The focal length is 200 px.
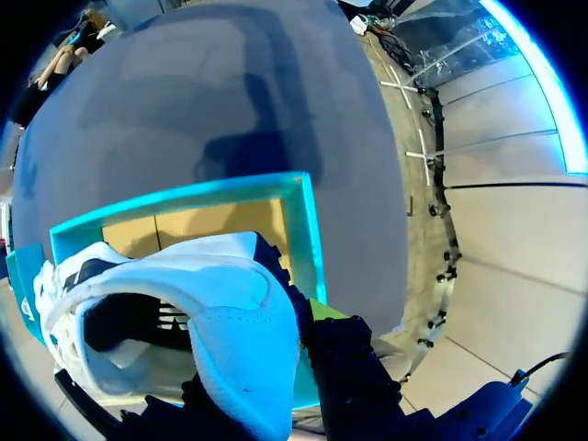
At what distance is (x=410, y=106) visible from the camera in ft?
3.861

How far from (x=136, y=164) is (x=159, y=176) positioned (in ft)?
0.204

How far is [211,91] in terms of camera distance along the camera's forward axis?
10.30 inches

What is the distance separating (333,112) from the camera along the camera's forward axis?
300 millimetres

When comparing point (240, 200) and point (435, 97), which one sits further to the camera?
point (435, 97)

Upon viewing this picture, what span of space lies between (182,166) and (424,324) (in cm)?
214.6

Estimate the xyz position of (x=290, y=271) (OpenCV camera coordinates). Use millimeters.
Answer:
(-3, 74, 301)

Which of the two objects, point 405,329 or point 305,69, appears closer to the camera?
point 305,69

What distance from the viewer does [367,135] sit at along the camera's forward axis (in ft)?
1.030

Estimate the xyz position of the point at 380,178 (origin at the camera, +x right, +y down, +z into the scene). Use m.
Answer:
(0.162, -0.084, 0.324)

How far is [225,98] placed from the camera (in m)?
0.268

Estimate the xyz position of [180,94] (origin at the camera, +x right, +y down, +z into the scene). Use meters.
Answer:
(-0.204, -0.238, 0.251)

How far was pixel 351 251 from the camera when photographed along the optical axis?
1.059ft

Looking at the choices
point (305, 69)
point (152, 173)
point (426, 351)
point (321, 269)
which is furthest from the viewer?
point (426, 351)

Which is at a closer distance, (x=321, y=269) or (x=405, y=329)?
(x=321, y=269)

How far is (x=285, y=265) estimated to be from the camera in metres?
0.300

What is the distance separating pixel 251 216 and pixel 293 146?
0.424ft

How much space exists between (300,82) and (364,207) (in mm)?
257

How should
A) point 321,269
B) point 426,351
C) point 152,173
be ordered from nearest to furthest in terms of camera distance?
point 321,269 → point 152,173 → point 426,351

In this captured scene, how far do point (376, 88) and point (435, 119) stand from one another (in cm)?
160.6

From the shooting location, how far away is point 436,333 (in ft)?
4.794

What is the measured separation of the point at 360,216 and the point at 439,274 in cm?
167.0

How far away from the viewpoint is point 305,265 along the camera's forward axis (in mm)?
202
